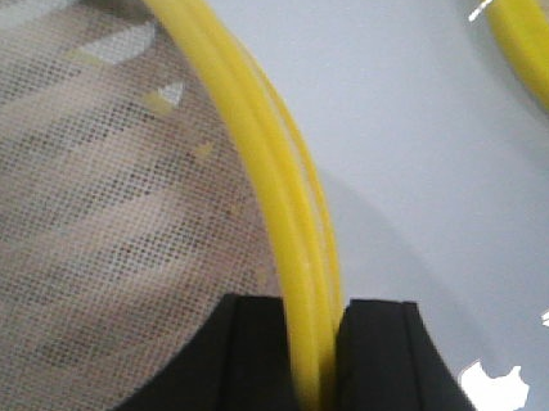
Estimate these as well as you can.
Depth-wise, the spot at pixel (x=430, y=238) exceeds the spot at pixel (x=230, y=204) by 117 mm.
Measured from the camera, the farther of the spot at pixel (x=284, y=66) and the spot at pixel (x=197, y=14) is the spot at pixel (x=284, y=66).
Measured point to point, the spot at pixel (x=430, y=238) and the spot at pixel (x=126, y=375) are 152 mm apart.
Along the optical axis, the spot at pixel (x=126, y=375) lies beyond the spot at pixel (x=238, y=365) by 63 mm.
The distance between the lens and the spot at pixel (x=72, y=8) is 155 mm.
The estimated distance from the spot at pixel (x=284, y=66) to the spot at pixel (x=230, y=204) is 145 mm.
